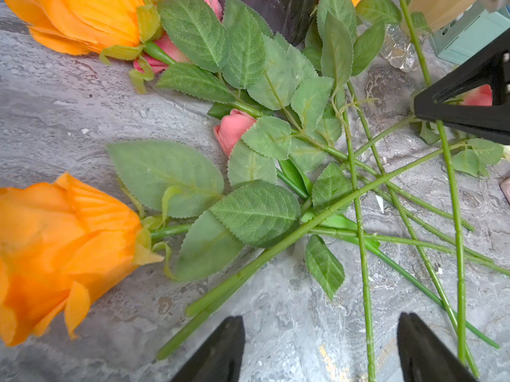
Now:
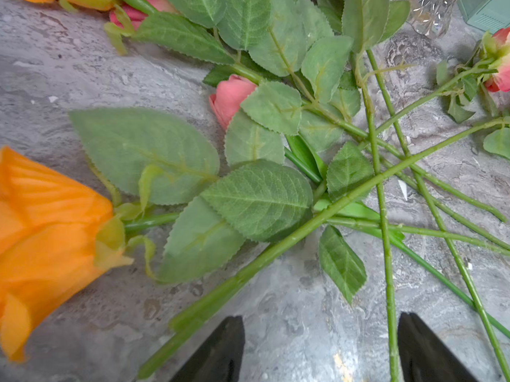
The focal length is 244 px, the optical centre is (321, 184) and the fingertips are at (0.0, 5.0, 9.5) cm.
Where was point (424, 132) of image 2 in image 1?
[399, 153]
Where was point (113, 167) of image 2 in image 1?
[139, 188]
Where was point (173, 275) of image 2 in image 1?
[185, 275]
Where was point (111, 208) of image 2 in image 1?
[139, 220]
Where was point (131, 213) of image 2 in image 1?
[155, 224]
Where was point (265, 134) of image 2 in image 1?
[260, 159]
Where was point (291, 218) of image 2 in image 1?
[282, 228]
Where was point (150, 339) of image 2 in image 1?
[164, 330]
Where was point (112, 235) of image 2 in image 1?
[144, 240]
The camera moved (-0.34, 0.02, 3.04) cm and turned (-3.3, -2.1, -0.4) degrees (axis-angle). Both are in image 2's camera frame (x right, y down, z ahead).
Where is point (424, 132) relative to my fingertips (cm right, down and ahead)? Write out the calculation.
Same point in image 1: (399, 153)
Lens distortion: small
Corrected for the turn = (399, 153) rotated by (3.3, 2.1, 0.4) degrees = (410, 139)
Parallax in x = 410 - 424 = -14 px
Pixels from centre = 410 - 321 = 89 px
Depth = (focal length * move right - pixels from centre * move ahead) / parallax = (244 * (-0.34) - 89 * 3.04) / (-14) = (-82.96 - 270.56) / (-14) = -353.52 / (-14) = 25.3 cm
Right of the camera ~ 10.7 cm
Down from the camera ~ -5.0 cm
Offset = (right, down, depth) - fingertips = (10.7, -5.0, 25.3) - (0.0, 5.0, 9.5) = (10.7, -10.0, 15.8) cm
Would the fingertips close on that exact spot? no
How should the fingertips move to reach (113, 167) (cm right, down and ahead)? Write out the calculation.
Same point in image 1: (139, 188)
Lens distortion: small
Corrected for the turn = (139, 188) rotated by (3.3, 2.1, 0.4) degrees = (152, 173)
Parallax in x = 152 - 113 = 39 px
Pixels from centre = 152 - 321 = -169 px
Depth = (focal length * move right - pixels from centre * move ahead) / parallax = (244 * (-0.34) - (-169) * 3.04) / 39 = (-82.96 - (-513.76)) / 39 = 430.8 / 39 = 11.0 cm
Right of the camera = (x - centre x) * depth / focal length = (113 - 321) * 11.0 / 244 = -9.4 cm
Down from the camera = (y - centre y) * depth / focal length = (167 - 184) * 11.0 / 244 = -0.8 cm
Offset = (right, down, depth) - fingertips = (-9.4, -0.8, 11.0) - (0.0, 5.0, 9.5) = (-9.4, -5.8, 1.5) cm
Would the fingertips close on that exact spot? no
